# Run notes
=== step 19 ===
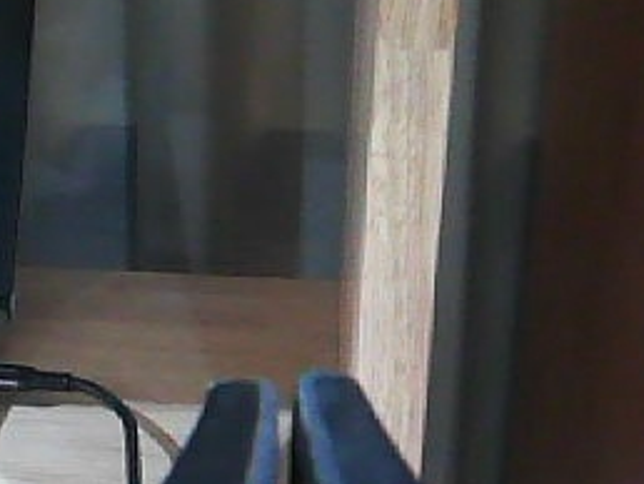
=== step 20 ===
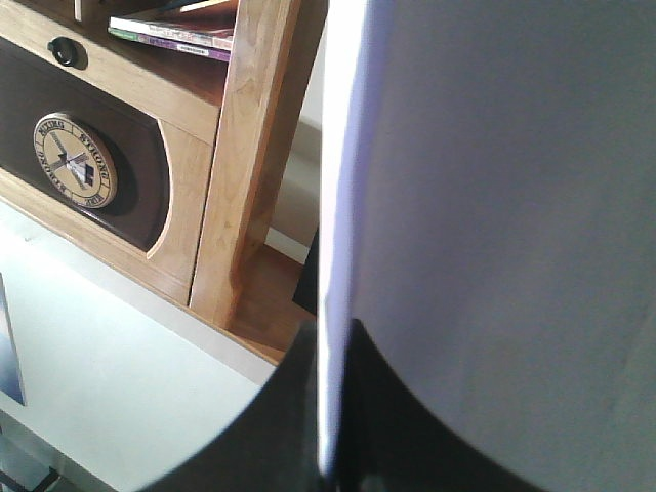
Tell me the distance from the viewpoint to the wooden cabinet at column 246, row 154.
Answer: ~64.9 centimeters
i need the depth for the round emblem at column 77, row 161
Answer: ~77.7 centimeters
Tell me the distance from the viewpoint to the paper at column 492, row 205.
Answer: ~23.2 centimeters
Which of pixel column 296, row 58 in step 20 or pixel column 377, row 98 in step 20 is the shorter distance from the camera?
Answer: pixel column 377, row 98 in step 20
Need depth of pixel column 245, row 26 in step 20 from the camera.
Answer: ~55.5 centimeters
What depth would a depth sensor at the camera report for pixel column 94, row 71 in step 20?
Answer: ~68.1 centimeters
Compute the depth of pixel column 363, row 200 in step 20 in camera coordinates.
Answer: ~19.6 centimeters
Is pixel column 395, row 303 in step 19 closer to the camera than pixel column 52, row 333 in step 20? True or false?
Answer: true
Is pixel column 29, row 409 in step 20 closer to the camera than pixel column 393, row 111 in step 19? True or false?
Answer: false
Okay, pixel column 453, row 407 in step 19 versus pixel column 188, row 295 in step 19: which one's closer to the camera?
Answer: pixel column 188, row 295 in step 19
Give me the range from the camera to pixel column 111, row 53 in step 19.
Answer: ~70.9 centimeters
